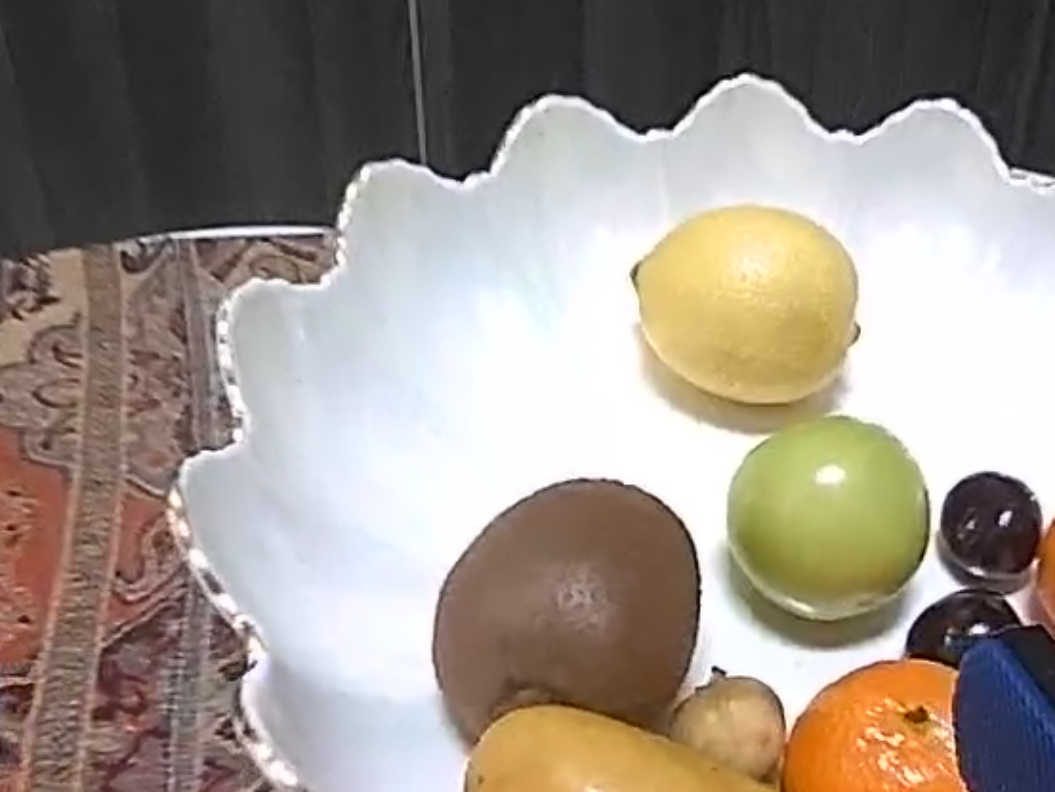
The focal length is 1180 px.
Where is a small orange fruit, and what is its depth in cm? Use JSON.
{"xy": [872, 739], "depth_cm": 20.1}
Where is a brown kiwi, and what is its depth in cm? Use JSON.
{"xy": [577, 592], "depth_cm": 22.0}
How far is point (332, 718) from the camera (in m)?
0.214
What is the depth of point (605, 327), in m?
0.342
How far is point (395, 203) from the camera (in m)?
0.320
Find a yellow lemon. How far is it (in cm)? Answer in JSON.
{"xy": [746, 300], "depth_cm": 29.9}
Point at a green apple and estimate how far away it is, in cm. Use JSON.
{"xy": [830, 506], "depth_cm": 24.7}
